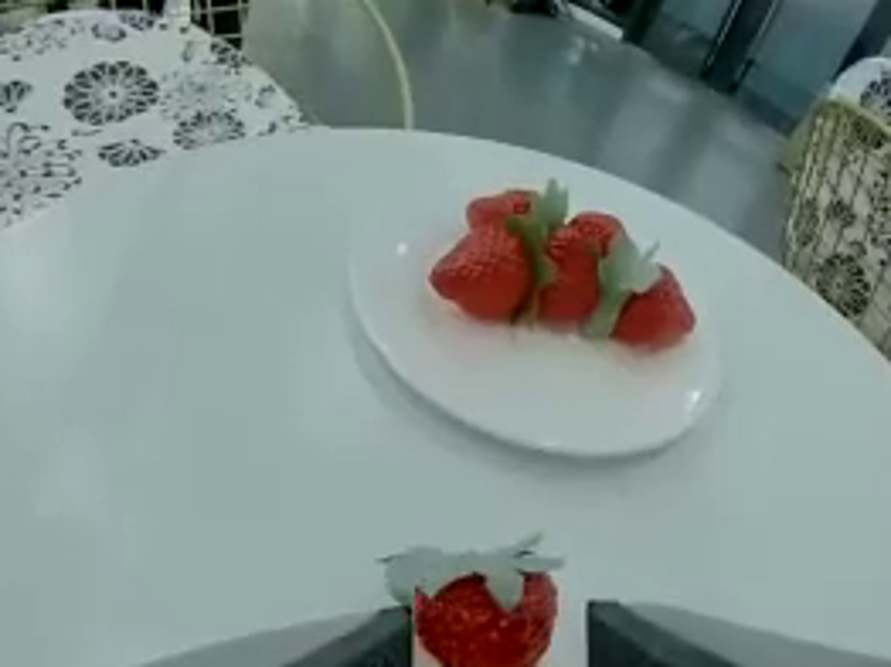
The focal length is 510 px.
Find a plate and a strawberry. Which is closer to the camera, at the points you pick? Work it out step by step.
Plate: pixel (539, 393), depth ~ 17.0 cm
Strawberry: pixel (484, 610), depth ~ 10.6 cm
Compare the depths: 10.6 < 17.0
Closer: strawberry
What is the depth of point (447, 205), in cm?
23.4
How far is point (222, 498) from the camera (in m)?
0.13
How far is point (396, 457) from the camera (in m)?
0.15
